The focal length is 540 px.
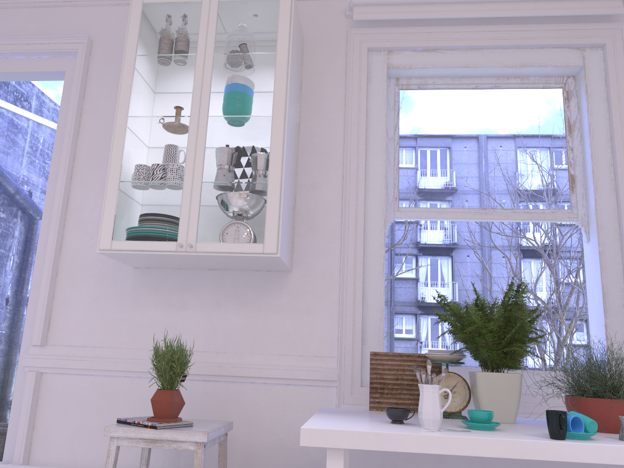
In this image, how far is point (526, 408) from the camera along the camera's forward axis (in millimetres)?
2432

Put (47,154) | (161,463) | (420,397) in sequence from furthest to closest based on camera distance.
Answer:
1. (47,154)
2. (161,463)
3. (420,397)

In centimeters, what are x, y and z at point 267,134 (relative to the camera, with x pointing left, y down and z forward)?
(20, -45, 244)

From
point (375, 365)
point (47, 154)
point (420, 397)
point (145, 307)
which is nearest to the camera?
point (420, 397)

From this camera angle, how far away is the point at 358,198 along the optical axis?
9.00ft

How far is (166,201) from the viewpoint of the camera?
7.92 ft

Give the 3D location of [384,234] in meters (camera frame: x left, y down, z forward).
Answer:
(-0.36, 0.00, 2.72)

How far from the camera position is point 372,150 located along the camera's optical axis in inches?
112

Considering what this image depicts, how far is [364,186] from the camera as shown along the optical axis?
2792mm

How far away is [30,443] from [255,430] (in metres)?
1.10

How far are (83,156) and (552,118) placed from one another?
2.55 m

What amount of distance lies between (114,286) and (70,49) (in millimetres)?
1423

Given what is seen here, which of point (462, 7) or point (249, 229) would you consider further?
point (462, 7)

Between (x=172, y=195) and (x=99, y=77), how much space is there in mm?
1117

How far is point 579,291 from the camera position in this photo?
3951 millimetres

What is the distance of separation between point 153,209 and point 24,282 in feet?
6.12

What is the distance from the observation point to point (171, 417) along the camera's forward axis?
2106 millimetres

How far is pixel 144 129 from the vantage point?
251 cm

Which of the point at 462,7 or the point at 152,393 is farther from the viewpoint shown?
the point at 462,7

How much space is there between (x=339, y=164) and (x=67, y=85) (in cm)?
166

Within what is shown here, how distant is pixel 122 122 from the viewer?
2528 millimetres

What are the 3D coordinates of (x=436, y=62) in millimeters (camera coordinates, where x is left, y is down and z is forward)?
(-673, -926, 2917)

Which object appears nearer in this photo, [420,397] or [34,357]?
[420,397]
